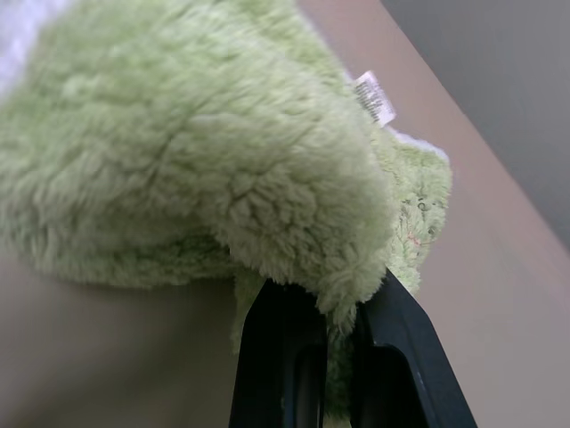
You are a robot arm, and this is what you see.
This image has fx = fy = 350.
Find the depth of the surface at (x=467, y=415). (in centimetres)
5.5
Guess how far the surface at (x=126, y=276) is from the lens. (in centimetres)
8.1
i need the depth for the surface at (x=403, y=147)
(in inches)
5.4
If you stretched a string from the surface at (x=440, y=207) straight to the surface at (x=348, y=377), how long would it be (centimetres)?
9.6
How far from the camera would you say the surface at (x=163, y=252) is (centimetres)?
8.0
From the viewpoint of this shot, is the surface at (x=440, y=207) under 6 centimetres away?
No.
